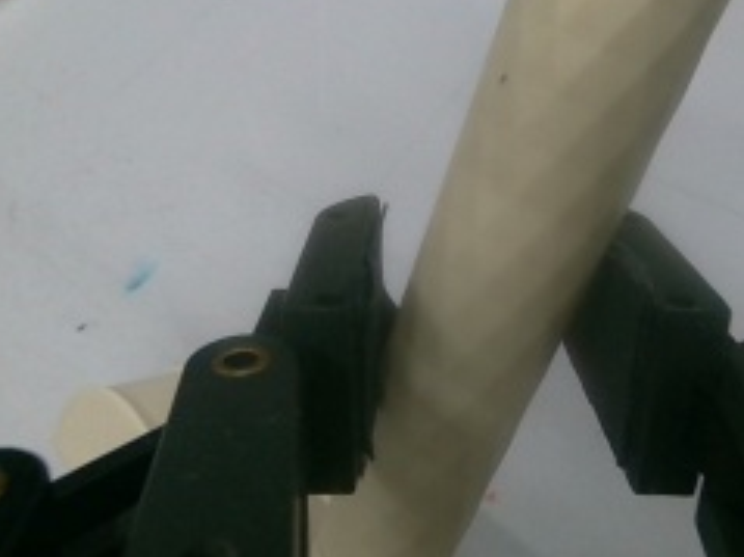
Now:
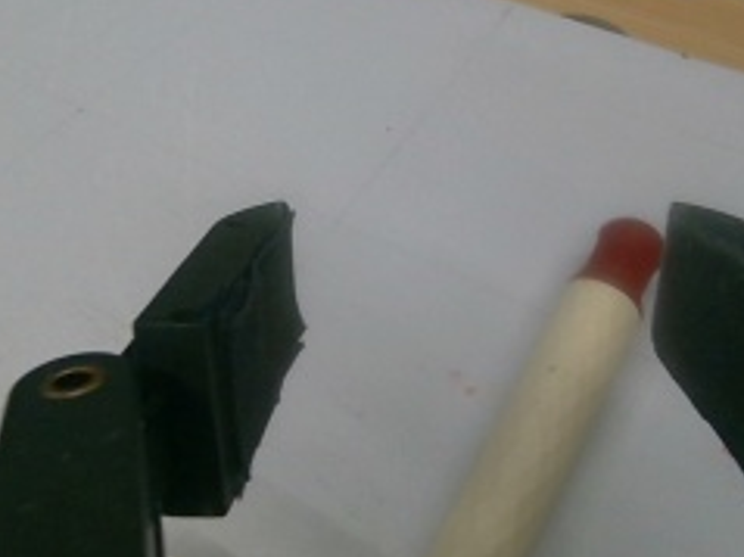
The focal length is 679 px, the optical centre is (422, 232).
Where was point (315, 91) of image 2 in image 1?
out of view
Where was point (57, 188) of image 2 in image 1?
[209, 64]
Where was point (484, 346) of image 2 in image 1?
hidden
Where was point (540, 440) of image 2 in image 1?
hidden
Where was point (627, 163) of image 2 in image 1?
out of view
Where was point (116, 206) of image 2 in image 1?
[259, 80]
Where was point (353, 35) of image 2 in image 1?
out of view
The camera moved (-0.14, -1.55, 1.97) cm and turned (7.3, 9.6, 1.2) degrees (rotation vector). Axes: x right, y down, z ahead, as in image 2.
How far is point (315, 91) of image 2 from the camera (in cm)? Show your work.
Match in image 1: out of view, so can't triangulate
Depth by eye ≈ 27.4 cm
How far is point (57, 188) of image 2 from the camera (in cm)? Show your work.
Match in image 1: (209, 64)
Lens distortion: small
Without the rotation = (209, 64) rotated by (-7.3, -9.6, -1.2) degrees = (80, 151)
Parallax in y = 151 − 188 = -37 px
Pixels from centre = 151 − 232 = -81 px
Depth = (focal length × move down − pixels from centre × move ahead) / parallax = (679 × (-1.55) − (-81) × 1.97) / (-37) = (-1052.45 − (-159.57)) / (-37) = -892.88 / (-37) = 24.1 cm
